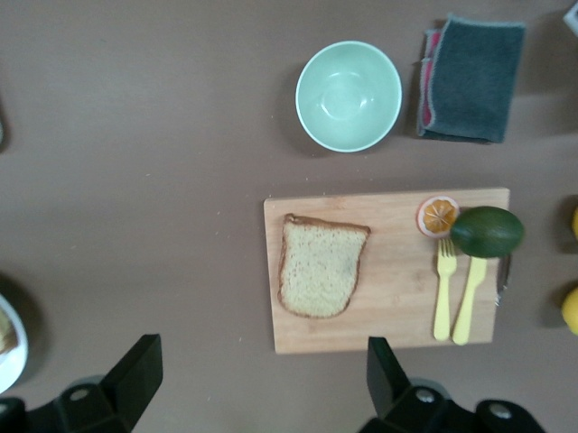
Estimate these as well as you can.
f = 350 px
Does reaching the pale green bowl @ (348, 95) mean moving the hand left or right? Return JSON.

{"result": "right"}

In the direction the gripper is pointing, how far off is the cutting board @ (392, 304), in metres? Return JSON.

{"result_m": 0.332}

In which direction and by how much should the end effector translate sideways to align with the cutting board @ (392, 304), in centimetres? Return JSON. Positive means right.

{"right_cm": 16.1}

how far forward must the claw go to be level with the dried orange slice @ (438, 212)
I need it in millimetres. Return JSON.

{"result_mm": 304}

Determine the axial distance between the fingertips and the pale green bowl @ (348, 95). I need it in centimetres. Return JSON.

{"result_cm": 28.9}

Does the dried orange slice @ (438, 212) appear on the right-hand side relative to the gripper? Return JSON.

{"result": true}

